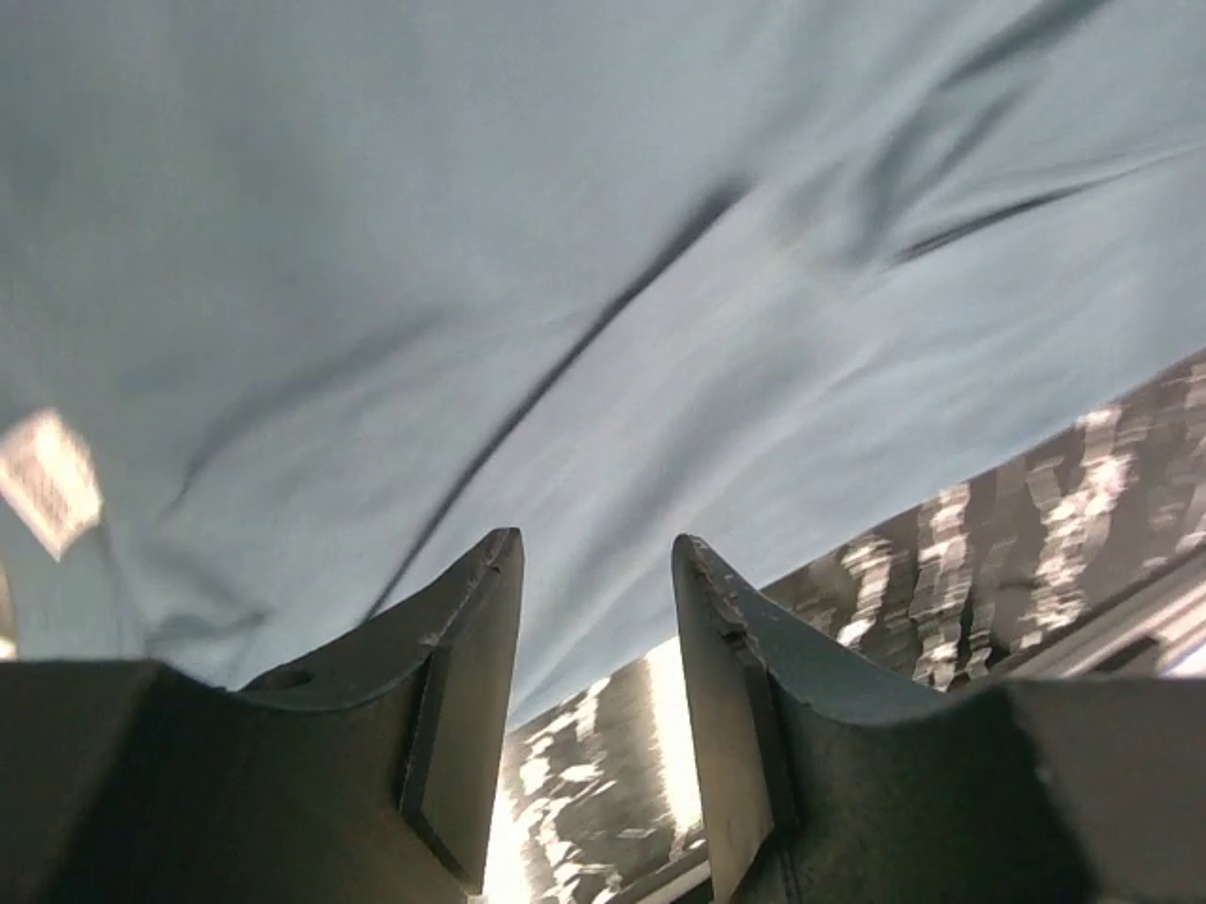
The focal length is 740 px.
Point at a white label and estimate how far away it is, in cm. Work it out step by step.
Pixel: (48, 481)
Endpoints: (12, 431), (90, 525)
Size in the image = √((90 − 12)² + (525 − 431)²) = 122 px
True size ≈ 2.7 cm
Depth = focal length × true size ÷ size in the image = 740 × 2.7 ÷ 122 = 16.4 cm
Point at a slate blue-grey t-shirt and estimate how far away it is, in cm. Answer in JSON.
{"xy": [379, 281], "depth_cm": 19.0}
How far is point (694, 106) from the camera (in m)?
0.217
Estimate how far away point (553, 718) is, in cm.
26.7
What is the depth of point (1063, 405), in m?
0.364
